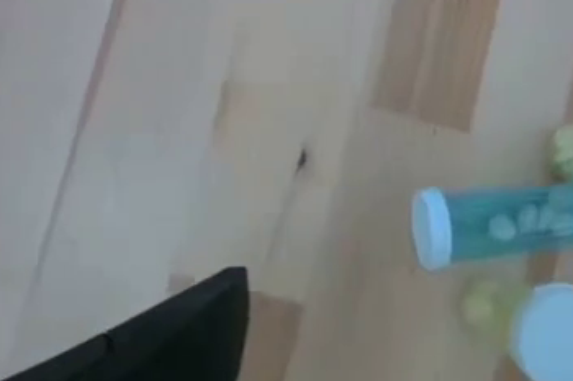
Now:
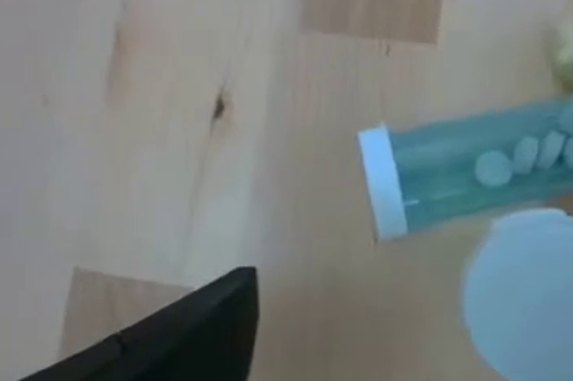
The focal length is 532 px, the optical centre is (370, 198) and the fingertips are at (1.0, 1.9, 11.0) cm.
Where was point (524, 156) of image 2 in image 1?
[525, 224]
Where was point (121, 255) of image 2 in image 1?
[212, 266]
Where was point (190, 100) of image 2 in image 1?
[281, 151]
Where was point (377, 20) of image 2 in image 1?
[428, 108]
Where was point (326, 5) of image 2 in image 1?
[393, 91]
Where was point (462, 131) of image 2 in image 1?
[485, 199]
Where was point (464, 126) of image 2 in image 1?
[487, 196]
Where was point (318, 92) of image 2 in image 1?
[381, 156]
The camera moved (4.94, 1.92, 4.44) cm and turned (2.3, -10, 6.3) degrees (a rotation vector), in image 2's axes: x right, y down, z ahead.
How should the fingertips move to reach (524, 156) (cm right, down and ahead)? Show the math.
Same point in image 1: (525, 224)
Lens distortion: small
Without the rotation = (525, 224) rotated by (-2.3, 10, -6.3) degrees = (636, 224)
Shift in x = 636 − 524 = 112 px
Pixels from centre = 636 − 370 = 266 px
Depth = (focal length × move right − pixels from centre × move ahead) ÷ shift = (532 × 4.94 − 266 × 4.44) ÷ 112 = (2628.08 − 1181.04) ÷ 112 = 1447.04 ÷ 112 = 12.9 cm
Right of the camera = (x − centre x) × depth ÷ focal length = (524 − 370) × 12.9 ÷ 532 = 3.7 cm
Down from the camera = (y − centre y) × depth ÷ focal length = (156 − 198) × 12.9 ÷ 532 = -1.0 cm
Offset = (right, down, depth) − fingertips = (3.7, -1.0, 12.9) − (1.0, 1.9, 11.0) = (2.7, -2.9, 1.9) cm
Is that point where the fingertips would close? no
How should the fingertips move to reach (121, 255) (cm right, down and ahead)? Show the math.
Same point in image 1: (212, 266)
Lens distortion: small
Without the rotation = (212, 266) rotated by (-2.3, 10, -6.3) degrees = (317, 297)
Shift in x = 317 − 121 = 196 px
Pixels from centre = 317 − 370 = -53 px
Depth = (focal length × move right − pixels from centre × move ahead) ÷ shift = (532 × 4.94 − (-53) × 4.44) ÷ 196 = (2628.08 − (-235.32)) ÷ 196 = 2863.4 ÷ 196 = 14.6 cm
Right of the camera = (x − centre x) × depth ÷ focal length = (121 − 370) × 14.6 ÷ 532 = -6.8 cm
Down from the camera = (y − centre y) × depth ÷ focal length = (255 − 198) × 14.6 ÷ 532 = 1.6 cm
Offset = (right, down, depth) − fingertips = (-6.8, 1.6, 14.6) − (1.0, 1.9, 11.0) = (-7.8, -0.3, 3.6) cm
Is that point where the fingertips would close? no
